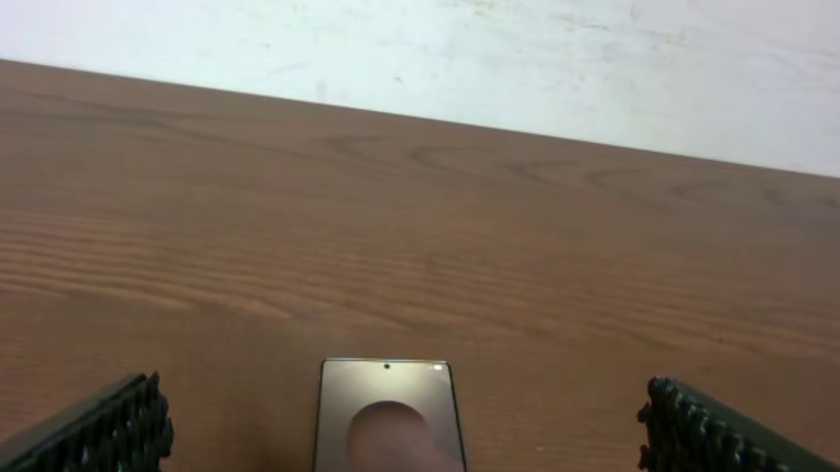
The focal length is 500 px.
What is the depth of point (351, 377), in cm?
28.3
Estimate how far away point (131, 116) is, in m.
0.49
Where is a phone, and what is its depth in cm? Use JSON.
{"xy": [389, 456], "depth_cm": 25.7}
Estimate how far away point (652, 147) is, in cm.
63.6
